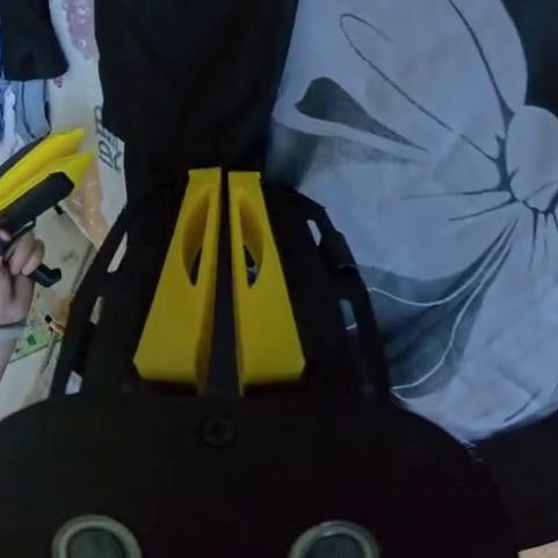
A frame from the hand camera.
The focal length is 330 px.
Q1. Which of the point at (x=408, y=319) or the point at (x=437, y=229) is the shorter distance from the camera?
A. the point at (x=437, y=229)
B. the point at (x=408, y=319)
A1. A. the point at (x=437, y=229)

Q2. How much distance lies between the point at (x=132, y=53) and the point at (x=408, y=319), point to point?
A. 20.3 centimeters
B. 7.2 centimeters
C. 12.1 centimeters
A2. A. 20.3 centimeters

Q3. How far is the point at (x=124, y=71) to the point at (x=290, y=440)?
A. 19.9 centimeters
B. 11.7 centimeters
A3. A. 19.9 centimeters

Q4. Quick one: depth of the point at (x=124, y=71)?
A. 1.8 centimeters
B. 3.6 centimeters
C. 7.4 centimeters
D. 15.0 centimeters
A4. D. 15.0 centimeters

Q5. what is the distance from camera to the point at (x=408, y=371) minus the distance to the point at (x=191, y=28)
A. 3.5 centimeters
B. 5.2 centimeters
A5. B. 5.2 centimeters

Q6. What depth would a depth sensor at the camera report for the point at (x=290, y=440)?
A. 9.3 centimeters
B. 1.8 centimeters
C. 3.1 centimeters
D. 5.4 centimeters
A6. D. 5.4 centimeters

